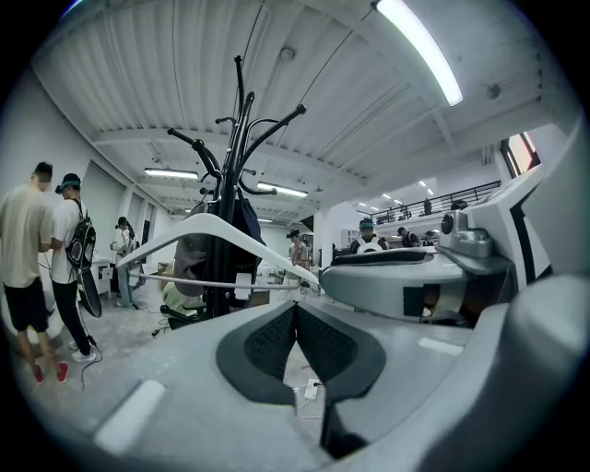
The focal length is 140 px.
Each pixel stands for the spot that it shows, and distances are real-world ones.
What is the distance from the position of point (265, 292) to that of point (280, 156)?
2113 mm

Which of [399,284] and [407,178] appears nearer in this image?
[399,284]

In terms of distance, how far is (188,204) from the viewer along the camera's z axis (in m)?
4.008

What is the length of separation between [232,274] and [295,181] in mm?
3405

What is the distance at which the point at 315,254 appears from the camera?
167.80 inches

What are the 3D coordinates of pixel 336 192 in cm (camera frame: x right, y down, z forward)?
(116.1, -118.5, 374.5)

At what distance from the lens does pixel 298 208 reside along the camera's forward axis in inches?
172.67

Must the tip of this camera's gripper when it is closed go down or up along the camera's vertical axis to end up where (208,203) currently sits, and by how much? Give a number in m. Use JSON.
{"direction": "up", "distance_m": 0.131}

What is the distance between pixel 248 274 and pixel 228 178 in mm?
243

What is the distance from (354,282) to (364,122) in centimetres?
237.7

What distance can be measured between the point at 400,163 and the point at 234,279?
3344 millimetres

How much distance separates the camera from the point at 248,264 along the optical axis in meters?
0.335

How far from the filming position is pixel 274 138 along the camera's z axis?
6.566ft

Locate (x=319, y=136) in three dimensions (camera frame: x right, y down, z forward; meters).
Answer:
(0.394, -1.559, 1.945)

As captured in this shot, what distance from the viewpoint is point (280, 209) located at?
176.60 inches

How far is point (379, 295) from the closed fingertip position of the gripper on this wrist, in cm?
5.9

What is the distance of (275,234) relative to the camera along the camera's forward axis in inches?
173.57

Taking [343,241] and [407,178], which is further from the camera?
[343,241]

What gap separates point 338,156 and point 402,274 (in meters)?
2.848

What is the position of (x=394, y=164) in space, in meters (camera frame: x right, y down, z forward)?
(2.036, -1.432, 2.327)

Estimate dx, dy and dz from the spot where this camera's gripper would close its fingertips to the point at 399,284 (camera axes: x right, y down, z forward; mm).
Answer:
(53, -24, -42)

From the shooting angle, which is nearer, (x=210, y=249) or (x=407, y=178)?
(x=210, y=249)

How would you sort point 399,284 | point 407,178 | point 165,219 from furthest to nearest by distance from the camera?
point 165,219, point 407,178, point 399,284

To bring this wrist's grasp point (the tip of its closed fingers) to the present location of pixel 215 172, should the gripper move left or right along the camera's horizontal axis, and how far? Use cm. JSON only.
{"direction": "left", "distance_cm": 18.3}

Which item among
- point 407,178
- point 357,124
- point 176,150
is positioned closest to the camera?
point 357,124

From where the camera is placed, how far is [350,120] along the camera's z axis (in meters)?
1.554

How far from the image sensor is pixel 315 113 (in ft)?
4.989
